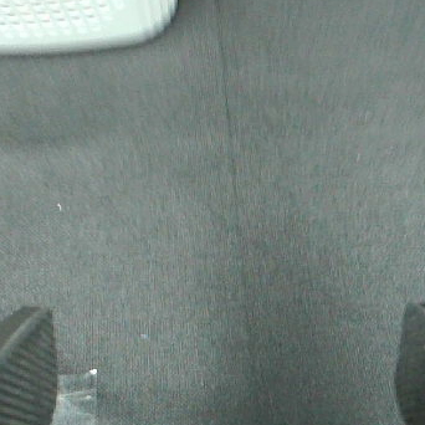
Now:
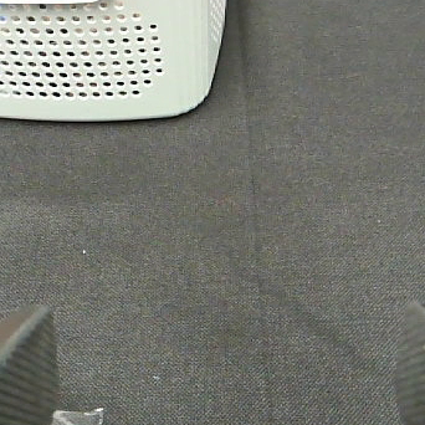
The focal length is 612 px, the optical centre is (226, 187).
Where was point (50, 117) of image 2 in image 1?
[3, 52]
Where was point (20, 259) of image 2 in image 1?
out of view
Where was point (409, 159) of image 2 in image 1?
[392, 79]
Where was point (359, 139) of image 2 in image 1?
[340, 57]
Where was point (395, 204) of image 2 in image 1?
[376, 134]
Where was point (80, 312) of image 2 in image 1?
[63, 273]
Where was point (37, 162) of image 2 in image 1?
out of view
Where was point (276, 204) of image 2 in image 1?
[253, 141]
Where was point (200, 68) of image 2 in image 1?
out of view
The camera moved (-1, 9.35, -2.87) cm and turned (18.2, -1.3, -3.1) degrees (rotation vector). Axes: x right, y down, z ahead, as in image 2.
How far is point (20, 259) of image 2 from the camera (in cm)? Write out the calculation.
Same point in image 1: out of view, so can't triangulate
Depth ≈ 42.3 cm
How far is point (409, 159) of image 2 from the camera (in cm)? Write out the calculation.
Same point in image 1: (392, 79)
Lens distortion: small
With the camera's turn undone = (392, 79) rotated by (-18.2, 1.3, 3.1) degrees = (407, 285)
Shift in y = 285 - 159 = 126 px
Pixels from centre = 285 - 187 = 98 px
Depth = (focal length * move down - pixels from centre * move ahead) / shift = (612 * 9.35 - 98 * (-2.87)) / 126 = (5722.2 - (-281.26)) / 126 = 6003.46 / 126 = 47.6 cm
